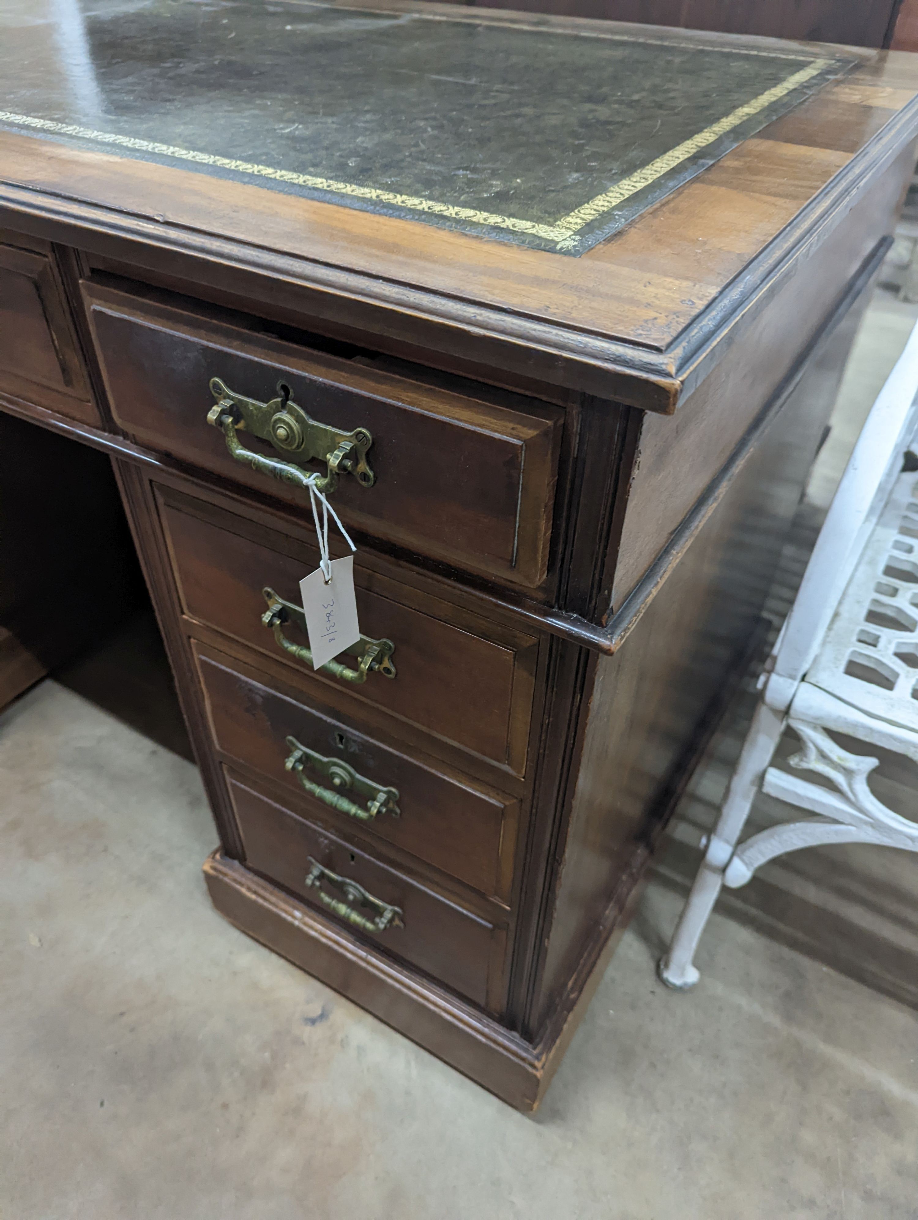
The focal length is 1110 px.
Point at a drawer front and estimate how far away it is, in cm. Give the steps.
Position in the image: (411, 431)
Edges: (93, 328), (550, 515)
Apparent size = √((550 - 93)² + (515 - 328)²) = 494 px
Actual size ≈ 28.0 cm
Depth = focal length × actual size / apparent size = 1110 × 28.0 / 494 = 62.9 cm
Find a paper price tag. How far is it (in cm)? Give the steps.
Position in the image: (330, 610)
Edges: (323, 664), (334, 559)
Apparent size = √((334 - 323)² + (664 - 559)²) = 106 px
Actual size ≈ 6.6 cm
Depth = focal length × actual size / apparent size = 1110 × 6.6 / 106 = 69.1 cm
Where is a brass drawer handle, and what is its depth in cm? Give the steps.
Position in the image: (290, 438)
Edges: (212, 406), (375, 475)
Apparent size = √((375 - 212)² + (475 - 406)²) = 177 px
Actual size ≈ 10.3 cm
Depth = focal length × actual size / apparent size = 1110 × 10.3 / 177 = 64.6 cm
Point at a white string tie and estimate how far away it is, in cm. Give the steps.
Position in the image: (324, 529)
Edges: (316, 473), (330, 582)
Apparent size = √((330 - 316)² + (582 - 473)²) = 110 px
Actual size ≈ 6.6 cm
Depth = focal length × actual size / apparent size = 1110 × 6.6 / 110 = 66.6 cm
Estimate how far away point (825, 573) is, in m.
0.857
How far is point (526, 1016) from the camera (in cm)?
95.5
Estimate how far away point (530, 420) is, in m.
0.574
